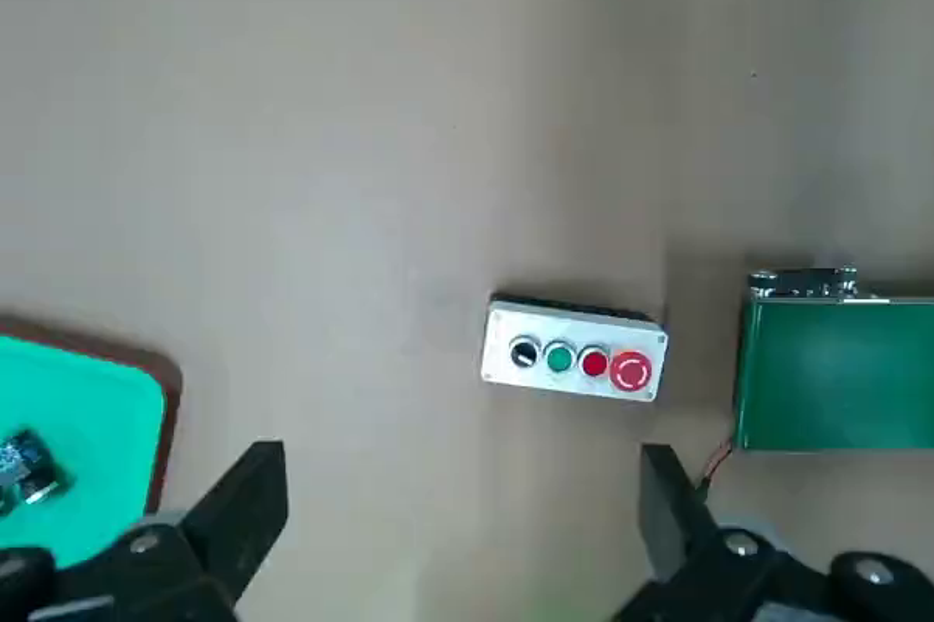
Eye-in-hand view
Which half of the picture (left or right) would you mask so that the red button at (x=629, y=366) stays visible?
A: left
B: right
A
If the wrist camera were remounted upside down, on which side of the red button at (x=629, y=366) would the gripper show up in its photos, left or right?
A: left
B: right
B
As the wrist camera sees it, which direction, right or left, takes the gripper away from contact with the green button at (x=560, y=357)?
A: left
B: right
A
